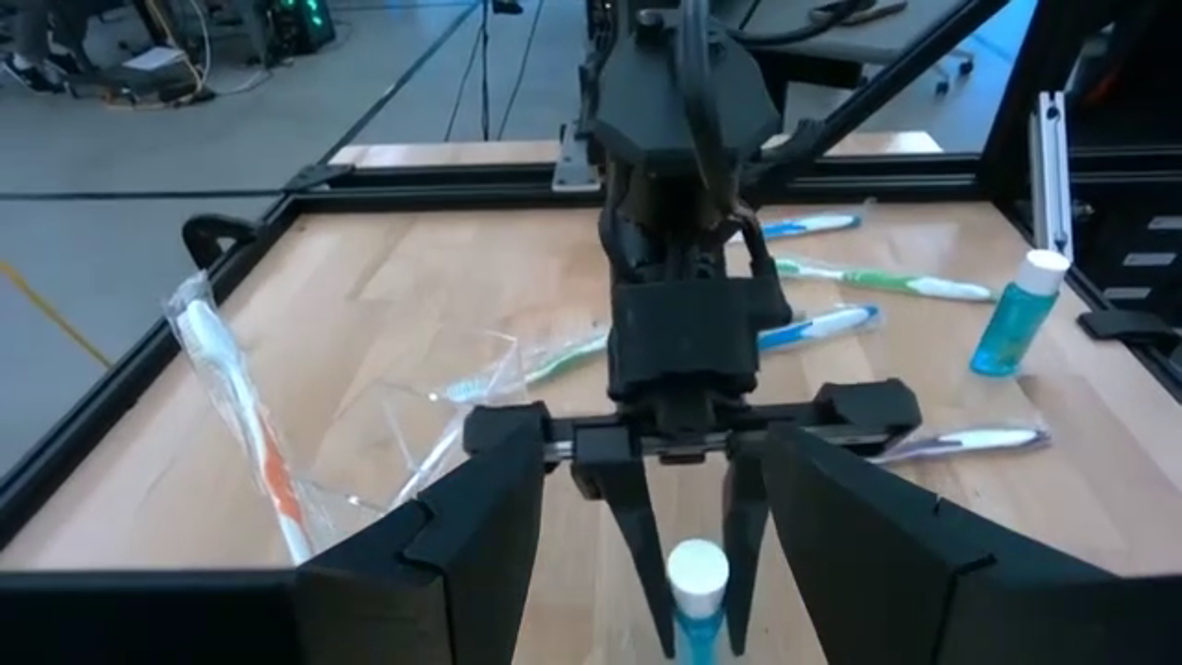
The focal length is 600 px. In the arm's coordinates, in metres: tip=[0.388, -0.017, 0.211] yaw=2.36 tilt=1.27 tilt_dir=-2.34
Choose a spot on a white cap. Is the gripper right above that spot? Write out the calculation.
White cap: at (697, 573)
Where the gripper would land: below the image
Gap right in the image ≈ 0.021 m
Gap up in the image ≈ 0.047 m
Image right, in the arm's axes = (cos(yaw), sin(yaw)) = (cos(2.36), sin(2.36)) = (-0.710, 0.704)
Image up, in the arm's axes = (-sin(yaw), cos(yaw)) = (-0.704, -0.710)
Move = gap right * image right + gap up * image up = 0.021 * (-0.710, 0.704) + 0.047 * (-0.704, -0.710) = (-0.048, -0.019) m
Target = tip + move = (0.388, -0.017) + (-0.048, -0.019) = (0.340, -0.036) m
Distance to move = sqrt((-0.048)^2 + (-0.019)^2) = 0.052 m
Lined up (within 0.02 m)? 0.052 >= 0.02, so no
